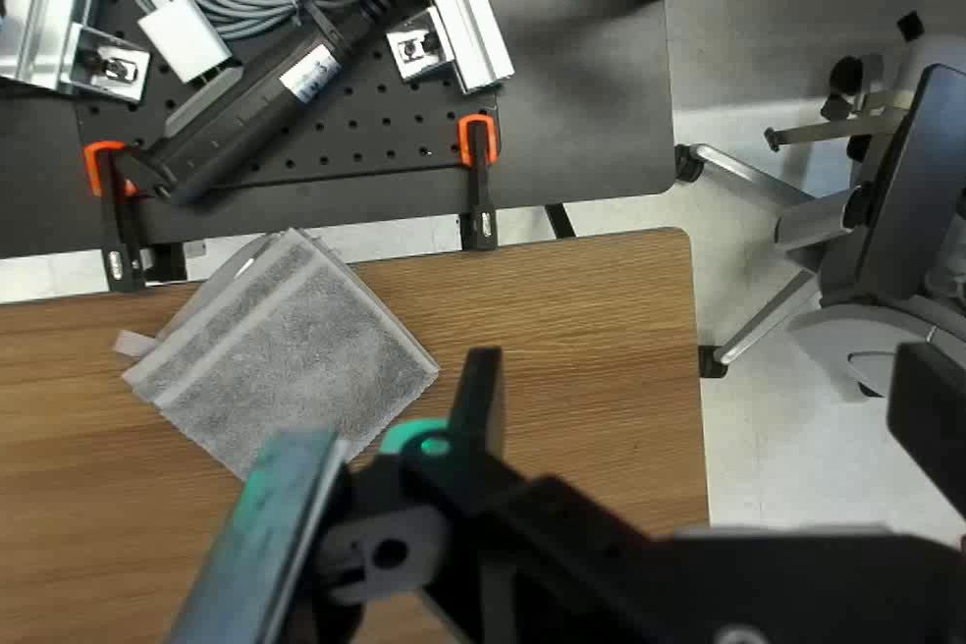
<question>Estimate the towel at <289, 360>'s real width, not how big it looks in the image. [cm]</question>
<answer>18.0cm</answer>
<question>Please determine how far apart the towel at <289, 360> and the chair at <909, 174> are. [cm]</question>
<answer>66.6cm</answer>
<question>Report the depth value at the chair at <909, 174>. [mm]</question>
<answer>803mm</answer>
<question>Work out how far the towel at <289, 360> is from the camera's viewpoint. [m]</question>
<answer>0.560m</answer>
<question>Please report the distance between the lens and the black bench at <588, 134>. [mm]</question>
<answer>632mm</answer>
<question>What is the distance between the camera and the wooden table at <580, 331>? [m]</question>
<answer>0.653m</answer>
